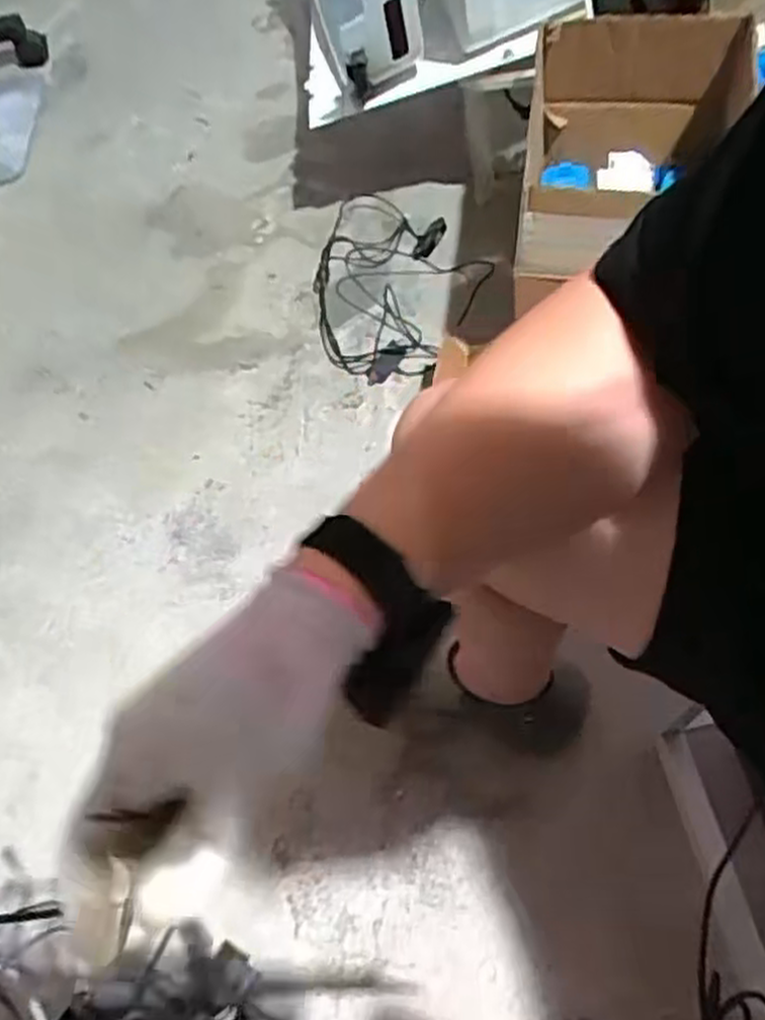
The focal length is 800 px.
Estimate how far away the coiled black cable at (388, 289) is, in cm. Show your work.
Edge pixels: (441, 217), (349, 375)
Physical size ≈ 27.0 cm
Size in the image = √((441 − 349)² + (375 − 217)²) = 183 px
Depth = focal length × physical size / size in the image = 800 × 27.0 / 183 = 118.0 cm
